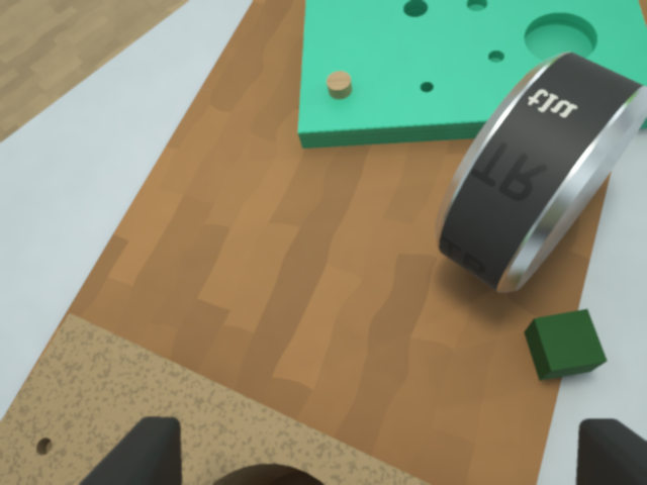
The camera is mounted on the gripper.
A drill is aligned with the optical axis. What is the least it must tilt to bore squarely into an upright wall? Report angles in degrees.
64°
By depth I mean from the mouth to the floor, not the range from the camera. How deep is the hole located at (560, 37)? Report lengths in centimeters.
0.8 centimetres
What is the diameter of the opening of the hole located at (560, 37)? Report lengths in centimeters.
3.4 centimetres
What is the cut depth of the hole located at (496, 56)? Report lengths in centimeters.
0.5 centimetres
